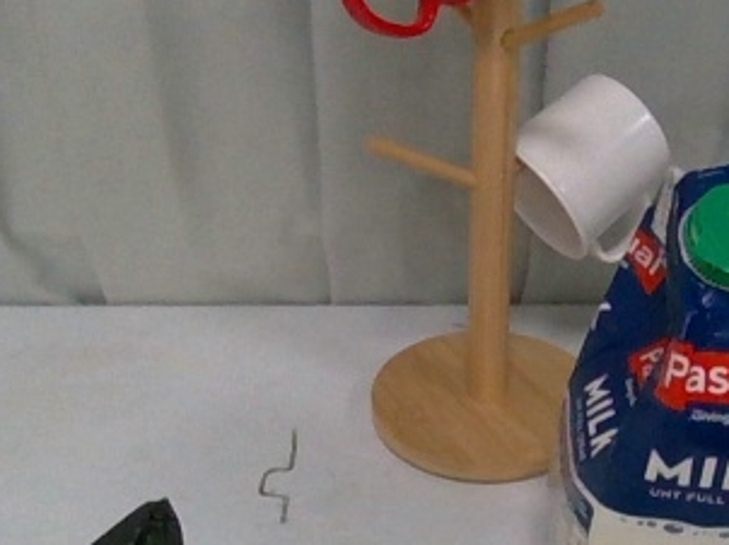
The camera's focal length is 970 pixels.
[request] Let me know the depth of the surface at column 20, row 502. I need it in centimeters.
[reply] Around 48.6 cm.
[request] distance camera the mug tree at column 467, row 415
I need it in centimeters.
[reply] Around 50.4 cm.
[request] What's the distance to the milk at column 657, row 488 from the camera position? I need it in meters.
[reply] Around 0.289 m.
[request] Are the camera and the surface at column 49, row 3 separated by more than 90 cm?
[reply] No.
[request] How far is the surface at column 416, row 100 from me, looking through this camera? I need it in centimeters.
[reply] Around 52.5 cm.
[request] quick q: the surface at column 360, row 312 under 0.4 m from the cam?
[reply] No.
